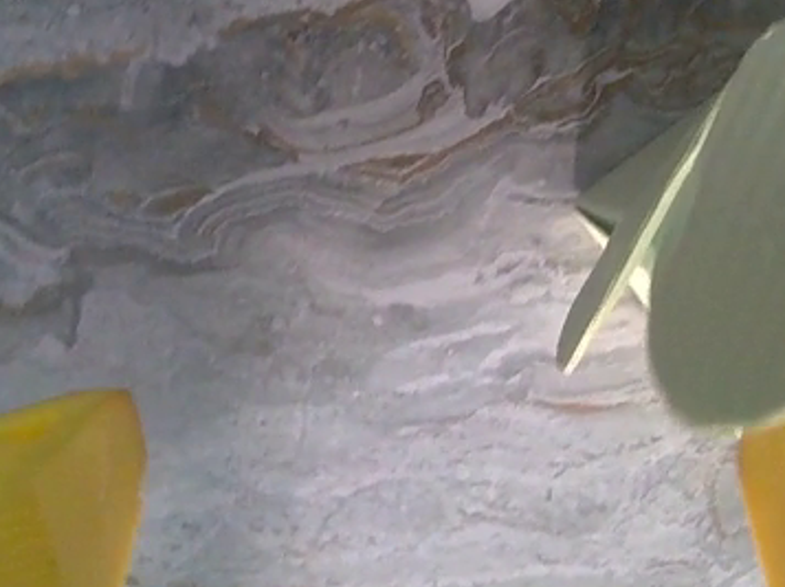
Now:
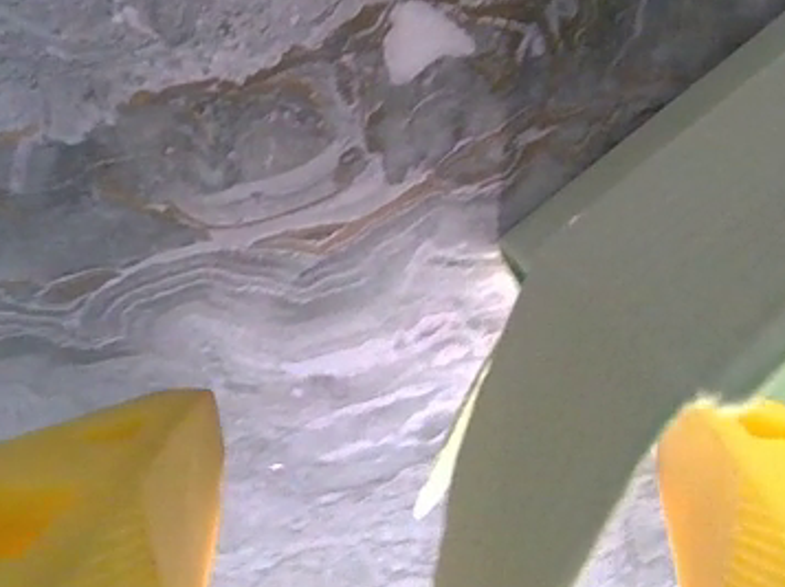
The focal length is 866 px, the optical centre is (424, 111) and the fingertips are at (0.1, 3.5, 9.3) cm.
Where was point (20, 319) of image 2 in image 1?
[123, 229]
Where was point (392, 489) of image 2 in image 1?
[469, 427]
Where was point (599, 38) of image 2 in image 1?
out of view
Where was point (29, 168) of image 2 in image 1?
[137, 86]
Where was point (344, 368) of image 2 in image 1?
[423, 298]
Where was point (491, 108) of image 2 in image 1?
[570, 48]
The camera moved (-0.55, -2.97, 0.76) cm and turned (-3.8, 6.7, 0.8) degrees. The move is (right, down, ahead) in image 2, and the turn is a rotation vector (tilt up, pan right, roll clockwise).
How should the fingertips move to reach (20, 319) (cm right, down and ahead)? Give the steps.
Same point in image 1: (123, 229)
Lens distortion: small
Without the rotation = (123, 229) rotated by (3.8, -6.7, -0.8) degrees = (8, 180)
Shift in y = 180 - 319 = -139 px
Pixels from centre = 180 - 111 = 69 px
Depth = (focal length × move down - pixels from centre × move ahead) / shift = (866 × (-2.97) - 69 × 0.76) / (-139) = (-2572.02 - 52.44) / (-139) = -2624.46 / (-139) = 18.9 cm
Right of the camera = (x - centre x) × depth / focal length = (20 - 424) × 18.9 / 866 = -8.8 cm
Down from the camera = (y - centre y) × depth / focal length = (319 - 111) × 18.9 / 866 = 4.5 cm
From the fingertips = (right, down, depth) - fingertips = (-8.8, 4.5, 18.9) - (0.1, 3.5, 9.3) = (-8.9, 1.0, 9.6) cm
If I closed now, would that point be between the fingertips? no
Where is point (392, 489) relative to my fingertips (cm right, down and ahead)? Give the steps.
Same point in image 1: (469, 427)
Lens distortion: small
Without the rotation = (469, 427) rotated by (3.8, -6.7, -0.8) degrees = (372, 364)
Shift in y = 364 - 489 = -125 px
Pixels from centre = 364 - 111 = 253 px
Depth = (focal length × move down - pixels from centre × move ahead) / shift = (866 × (-2.97) - 253 × 0.76) / (-125) = (-2572.02 - 192.28) / (-125) = -2764.3 / (-125) = 22.1 cm
Right of the camera = (x - centre x) × depth / focal length = (392 - 424) × 22.1 / 866 = -0.8 cm
Down from the camera = (y - centre y) × depth / focal length = (489 - 111) × 22.1 / 866 = 9.6 cm
From the fingertips = (right, down, depth) - fingertips = (-0.8, 9.6, 22.1) - (0.1, 3.5, 9.3) = (-0.9, 6.1, 12.8) cm
If I closed now, would that point be between the fingertips? no
